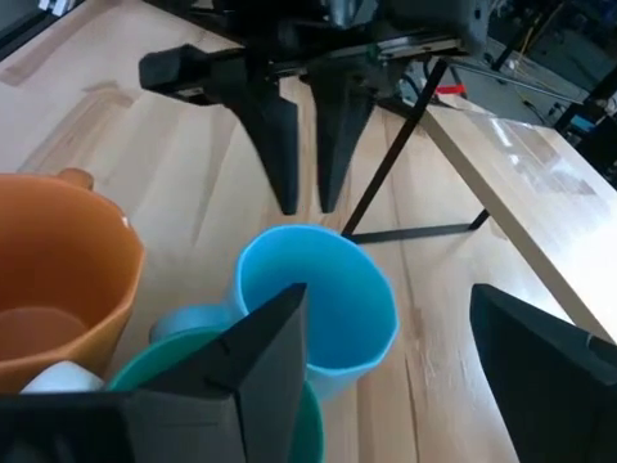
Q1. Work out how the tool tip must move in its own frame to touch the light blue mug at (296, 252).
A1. left by 48 mm / down by 40 mm / forward by 123 mm

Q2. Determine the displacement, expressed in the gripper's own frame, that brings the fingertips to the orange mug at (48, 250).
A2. left by 161 mm / down by 23 mm / forward by 86 mm

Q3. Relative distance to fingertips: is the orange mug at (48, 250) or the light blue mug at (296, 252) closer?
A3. the light blue mug

